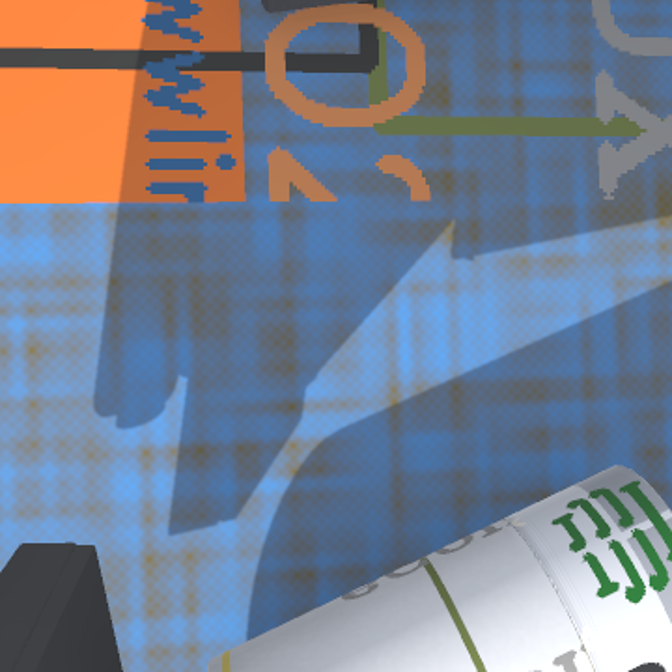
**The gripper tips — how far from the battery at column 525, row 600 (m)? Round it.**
0.01 metres

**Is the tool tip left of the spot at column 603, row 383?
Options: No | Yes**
Yes

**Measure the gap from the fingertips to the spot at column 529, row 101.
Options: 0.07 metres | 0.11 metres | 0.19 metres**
0.07 metres

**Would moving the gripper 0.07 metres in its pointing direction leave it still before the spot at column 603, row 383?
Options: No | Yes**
No

